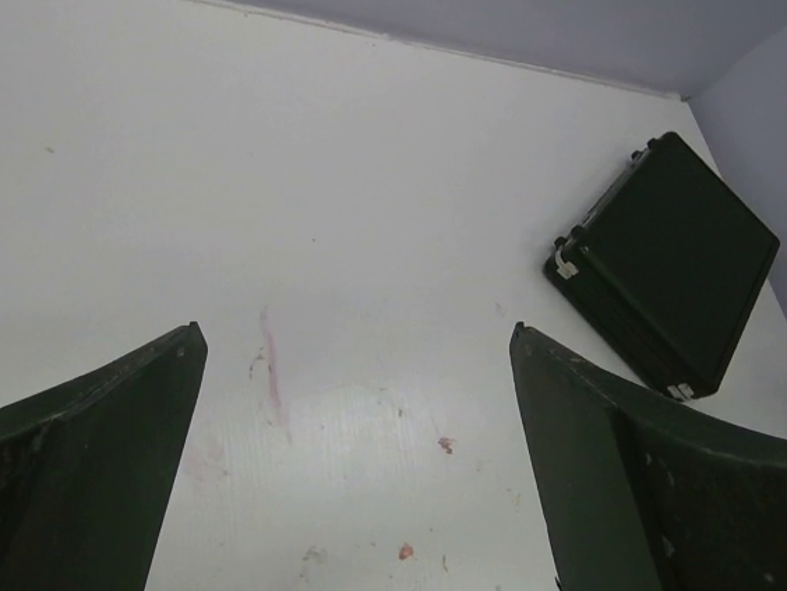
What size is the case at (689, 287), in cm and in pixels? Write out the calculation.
Actual size ~ 21.0 cm
Endpoints: (602, 196), (738, 338)
Apparent size = sqrt((738 - 602)**2 + (338 - 196)**2) = 197 px
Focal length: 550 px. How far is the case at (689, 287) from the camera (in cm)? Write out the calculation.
Depth = focal length * actual size / apparent size = 550 * 21.0 / 197 = 58.6 cm
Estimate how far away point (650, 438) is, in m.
0.075
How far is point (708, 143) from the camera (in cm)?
87.8
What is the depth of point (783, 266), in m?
0.777
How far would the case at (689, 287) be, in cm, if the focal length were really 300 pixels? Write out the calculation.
Depth = focal length * actual size / apparent size = 300 * 21.0 / 197 = 32.0 cm
